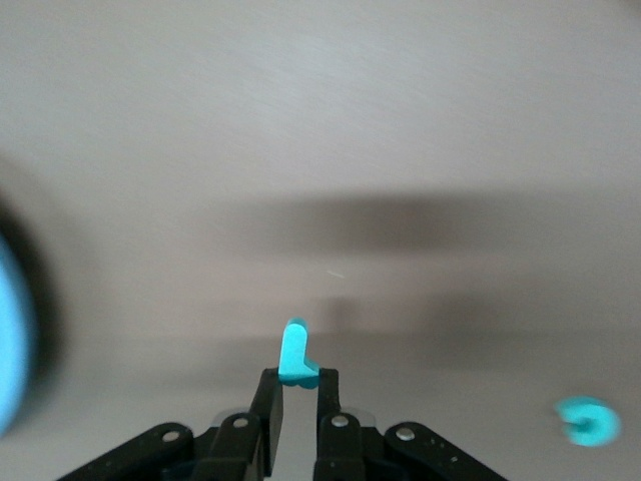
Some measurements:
Query: If I'm looking through this camera, how far away is the spot at pixel <398, 416>?
Result: 216 mm
Query: Find the distance between the spot at pixel <539, 405> and the camera.
Result: 205 mm
Query: Between the spot at pixel <607, 150> and the spot at pixel <461, 388>, how much farther out is the latter?
Result: 35 mm
